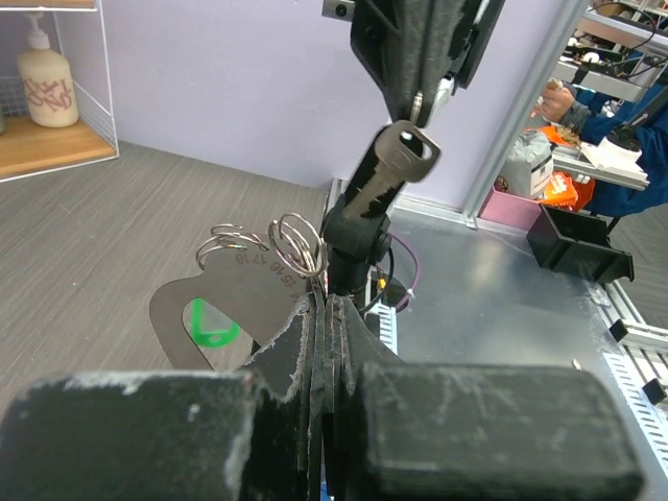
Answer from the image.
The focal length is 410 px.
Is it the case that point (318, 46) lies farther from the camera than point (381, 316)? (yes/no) yes
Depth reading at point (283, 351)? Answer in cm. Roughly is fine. 9 cm
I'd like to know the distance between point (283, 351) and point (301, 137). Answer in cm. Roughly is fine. 74 cm
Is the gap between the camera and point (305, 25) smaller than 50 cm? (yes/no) no
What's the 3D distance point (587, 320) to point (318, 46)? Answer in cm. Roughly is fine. 65 cm
